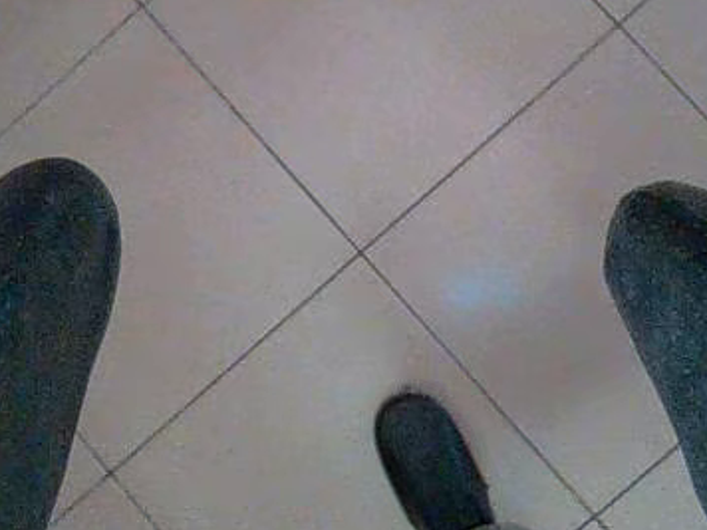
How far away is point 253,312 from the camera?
27.68 inches

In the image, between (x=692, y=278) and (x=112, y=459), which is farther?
(x=112, y=459)

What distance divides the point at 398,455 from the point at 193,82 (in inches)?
14.19

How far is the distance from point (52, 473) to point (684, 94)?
67.3cm

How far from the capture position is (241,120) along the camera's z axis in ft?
2.277

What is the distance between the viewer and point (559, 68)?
0.670m

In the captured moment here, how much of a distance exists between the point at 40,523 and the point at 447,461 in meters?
0.612

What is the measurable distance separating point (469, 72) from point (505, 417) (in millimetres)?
291

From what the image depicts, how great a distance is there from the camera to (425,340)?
0.694 metres

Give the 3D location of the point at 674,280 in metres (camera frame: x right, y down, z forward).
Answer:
(0.035, 0.002, 0.090)

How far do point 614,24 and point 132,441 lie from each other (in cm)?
54.5

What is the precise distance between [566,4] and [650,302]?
62.9 cm

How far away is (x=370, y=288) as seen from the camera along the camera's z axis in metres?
0.694

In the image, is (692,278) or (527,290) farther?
(527,290)

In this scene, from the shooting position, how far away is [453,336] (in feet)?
2.271

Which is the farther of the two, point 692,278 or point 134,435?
point 134,435

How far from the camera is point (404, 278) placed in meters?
0.692

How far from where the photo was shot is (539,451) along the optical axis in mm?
695

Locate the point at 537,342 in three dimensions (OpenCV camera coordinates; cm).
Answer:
(15.2, 6.3, 68.7)

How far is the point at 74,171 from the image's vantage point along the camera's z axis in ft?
0.338

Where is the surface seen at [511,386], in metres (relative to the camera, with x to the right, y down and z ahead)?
(0.131, 0.100, 0.692)
